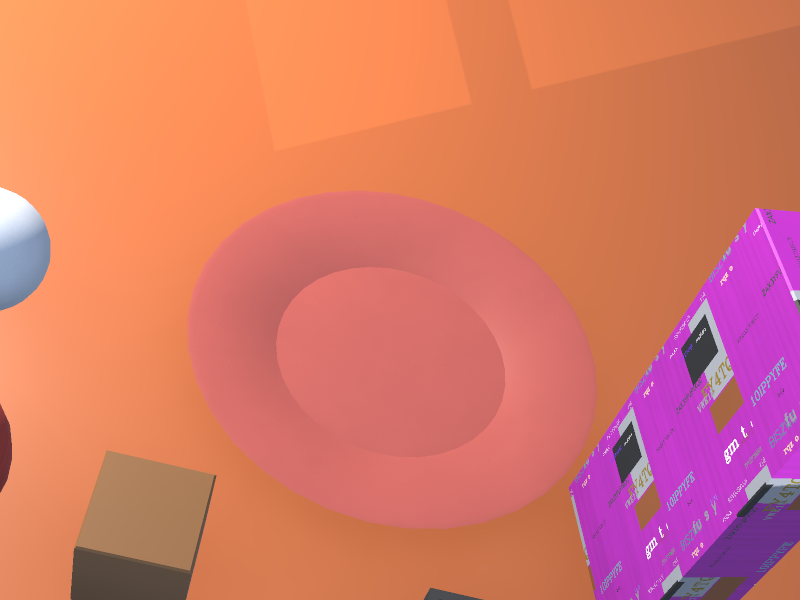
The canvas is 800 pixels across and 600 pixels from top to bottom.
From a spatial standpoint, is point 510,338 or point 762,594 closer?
point 762,594

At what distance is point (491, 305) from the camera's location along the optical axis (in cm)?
61.7

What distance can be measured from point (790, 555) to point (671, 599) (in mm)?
128

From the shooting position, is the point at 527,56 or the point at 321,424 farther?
the point at 527,56

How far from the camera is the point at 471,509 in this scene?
526 millimetres

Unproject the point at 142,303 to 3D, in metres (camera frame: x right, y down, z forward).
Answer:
(-0.124, 0.002, 0.573)

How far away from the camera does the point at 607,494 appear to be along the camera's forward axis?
0.522 meters

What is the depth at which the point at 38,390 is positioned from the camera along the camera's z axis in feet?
1.736

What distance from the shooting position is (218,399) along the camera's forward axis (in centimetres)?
53.0

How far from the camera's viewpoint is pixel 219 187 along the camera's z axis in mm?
634

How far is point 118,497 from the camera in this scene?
1.497 feet

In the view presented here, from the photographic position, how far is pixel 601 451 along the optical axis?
531 mm

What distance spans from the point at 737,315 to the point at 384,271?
0.759ft

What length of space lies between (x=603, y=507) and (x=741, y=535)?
0.099m

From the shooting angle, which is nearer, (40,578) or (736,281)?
(736,281)

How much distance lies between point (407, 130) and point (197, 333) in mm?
213

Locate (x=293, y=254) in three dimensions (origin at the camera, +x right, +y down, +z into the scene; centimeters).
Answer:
(-5.4, -2.3, 60.3)

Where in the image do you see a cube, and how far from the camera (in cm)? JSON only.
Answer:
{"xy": [140, 531], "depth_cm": 44.9}
